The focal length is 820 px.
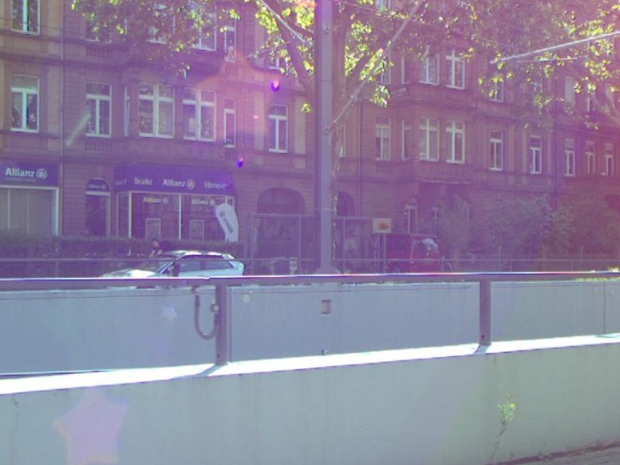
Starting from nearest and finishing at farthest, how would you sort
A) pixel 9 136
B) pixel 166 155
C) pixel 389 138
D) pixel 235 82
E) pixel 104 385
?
pixel 104 385 < pixel 9 136 < pixel 166 155 < pixel 235 82 < pixel 389 138

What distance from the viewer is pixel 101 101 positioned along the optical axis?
39158 mm

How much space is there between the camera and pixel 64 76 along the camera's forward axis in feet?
105

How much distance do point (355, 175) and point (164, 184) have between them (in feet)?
38.7

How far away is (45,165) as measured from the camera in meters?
31.6

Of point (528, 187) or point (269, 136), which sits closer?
point (269, 136)

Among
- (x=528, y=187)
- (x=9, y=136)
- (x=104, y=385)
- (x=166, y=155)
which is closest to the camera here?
(x=104, y=385)

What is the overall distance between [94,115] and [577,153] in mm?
31560

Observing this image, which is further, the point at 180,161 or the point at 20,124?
the point at 180,161

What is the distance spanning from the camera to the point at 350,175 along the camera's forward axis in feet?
136

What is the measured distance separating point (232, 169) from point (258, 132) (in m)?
2.36

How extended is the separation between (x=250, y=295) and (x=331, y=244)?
2.17m

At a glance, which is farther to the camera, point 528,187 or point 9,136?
point 528,187

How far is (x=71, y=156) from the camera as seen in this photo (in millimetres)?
32104

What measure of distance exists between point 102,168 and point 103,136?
128 centimetres

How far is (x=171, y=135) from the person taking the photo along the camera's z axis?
33552mm

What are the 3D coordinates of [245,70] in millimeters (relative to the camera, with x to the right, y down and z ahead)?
(-3071, -7152, 37512)

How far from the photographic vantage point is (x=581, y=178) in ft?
145

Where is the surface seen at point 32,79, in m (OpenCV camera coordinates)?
(-11.09, -5.87, 31.52)

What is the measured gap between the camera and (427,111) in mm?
43257

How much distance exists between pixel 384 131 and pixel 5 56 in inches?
785

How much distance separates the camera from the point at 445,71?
44128 mm

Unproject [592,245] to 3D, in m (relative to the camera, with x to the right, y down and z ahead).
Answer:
(14.60, 0.68, 45.38)
